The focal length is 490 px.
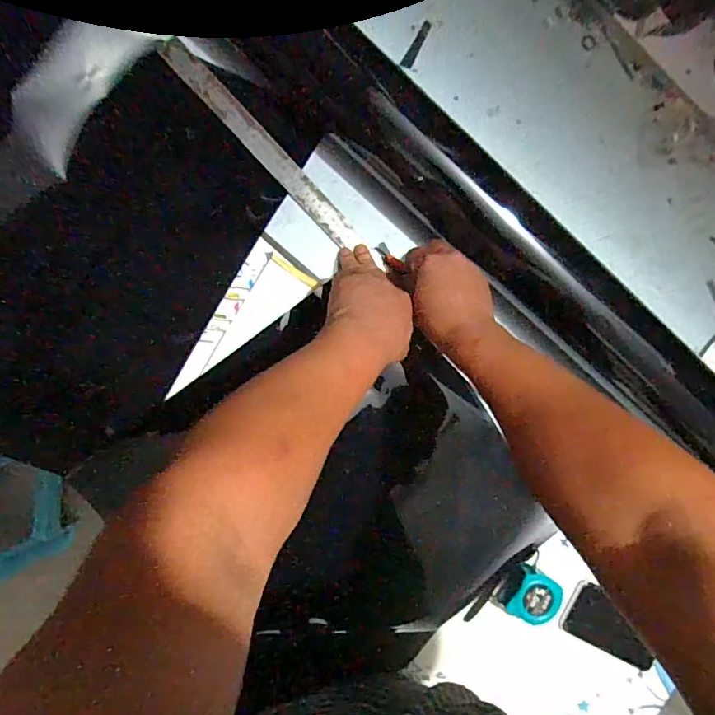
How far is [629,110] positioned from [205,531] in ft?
2.383

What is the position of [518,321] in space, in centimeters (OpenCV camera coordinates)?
(19.9, -4.4, 60.3)

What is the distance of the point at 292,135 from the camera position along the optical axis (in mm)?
567

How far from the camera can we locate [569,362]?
61.9 centimetres

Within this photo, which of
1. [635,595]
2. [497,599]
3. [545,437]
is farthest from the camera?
[497,599]

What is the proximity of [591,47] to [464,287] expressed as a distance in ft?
1.364

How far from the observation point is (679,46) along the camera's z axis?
25.06 inches

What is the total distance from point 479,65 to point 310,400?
51.6 cm

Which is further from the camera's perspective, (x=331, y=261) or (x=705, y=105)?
(x=705, y=105)

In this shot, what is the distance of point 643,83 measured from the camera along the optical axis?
25.38 inches

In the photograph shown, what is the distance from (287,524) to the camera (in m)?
0.310

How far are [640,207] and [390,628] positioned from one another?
637 millimetres

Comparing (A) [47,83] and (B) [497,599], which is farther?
(B) [497,599]

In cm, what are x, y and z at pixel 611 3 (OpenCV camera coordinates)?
(32.6, -45.4, 62.6)

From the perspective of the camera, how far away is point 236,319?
1.831 ft

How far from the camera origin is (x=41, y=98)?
50.4cm

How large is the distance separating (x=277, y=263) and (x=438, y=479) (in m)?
0.347

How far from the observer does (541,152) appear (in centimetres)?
63.7

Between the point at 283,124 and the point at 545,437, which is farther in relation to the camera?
the point at 283,124

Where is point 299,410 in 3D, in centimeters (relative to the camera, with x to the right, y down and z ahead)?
(-4.0, 3.6, 33.3)

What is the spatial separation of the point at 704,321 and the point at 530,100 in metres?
0.385

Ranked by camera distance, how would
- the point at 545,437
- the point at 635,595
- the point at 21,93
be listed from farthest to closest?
the point at 21,93
the point at 545,437
the point at 635,595

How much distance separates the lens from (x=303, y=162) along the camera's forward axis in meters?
0.573
